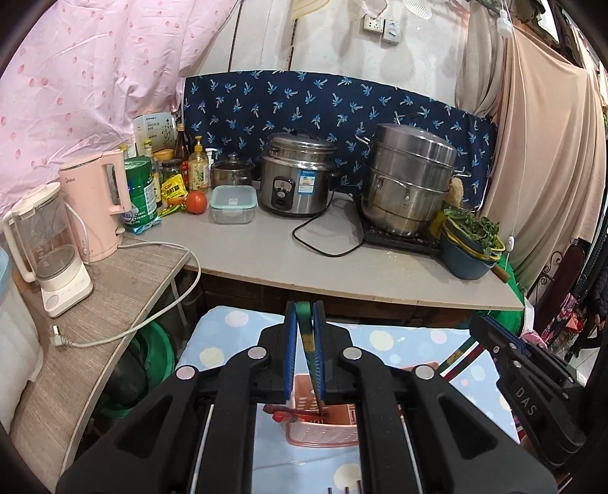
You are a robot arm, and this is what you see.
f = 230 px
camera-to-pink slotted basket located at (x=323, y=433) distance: 20 cm
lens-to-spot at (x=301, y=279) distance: 53 cm
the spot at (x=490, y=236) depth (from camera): 52 cm
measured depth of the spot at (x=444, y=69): 73 cm
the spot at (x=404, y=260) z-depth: 66 cm
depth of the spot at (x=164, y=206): 69 cm
